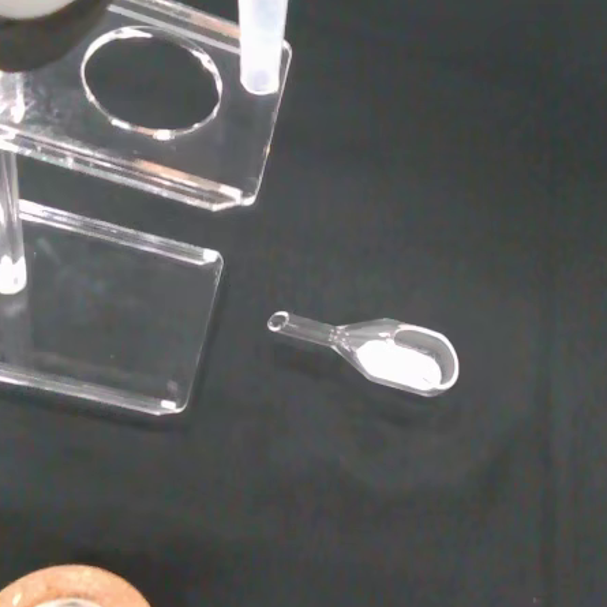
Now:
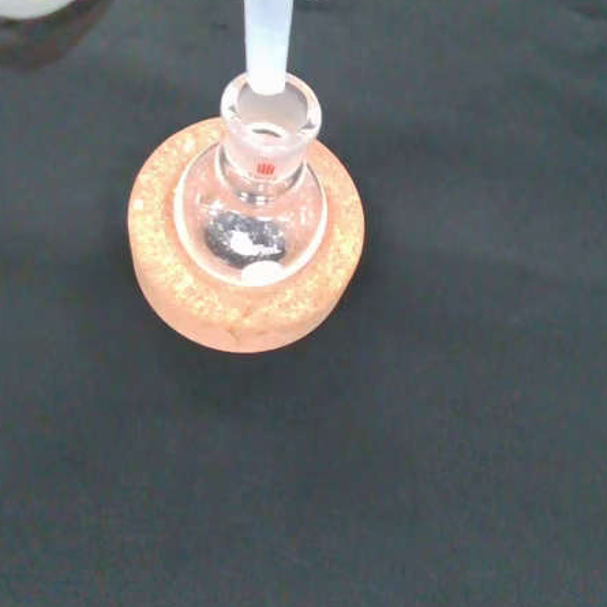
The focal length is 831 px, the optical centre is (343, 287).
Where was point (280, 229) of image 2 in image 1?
out of view
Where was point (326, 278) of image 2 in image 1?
out of view
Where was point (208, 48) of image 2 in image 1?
[56, 472]
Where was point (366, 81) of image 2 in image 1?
[195, 497]
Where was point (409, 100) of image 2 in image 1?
[231, 514]
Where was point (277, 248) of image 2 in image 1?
out of view
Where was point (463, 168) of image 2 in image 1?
[272, 581]
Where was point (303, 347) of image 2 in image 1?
out of view
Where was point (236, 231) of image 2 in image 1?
out of view
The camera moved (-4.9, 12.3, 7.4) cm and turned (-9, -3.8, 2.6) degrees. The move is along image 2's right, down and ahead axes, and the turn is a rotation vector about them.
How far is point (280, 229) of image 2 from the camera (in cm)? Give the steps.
Match in image 1: out of view, so can't triangulate
Depth ≈ 26.5 cm
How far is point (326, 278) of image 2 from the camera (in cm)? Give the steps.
Match in image 1: out of view, so can't triangulate
Depth ≈ 27.5 cm
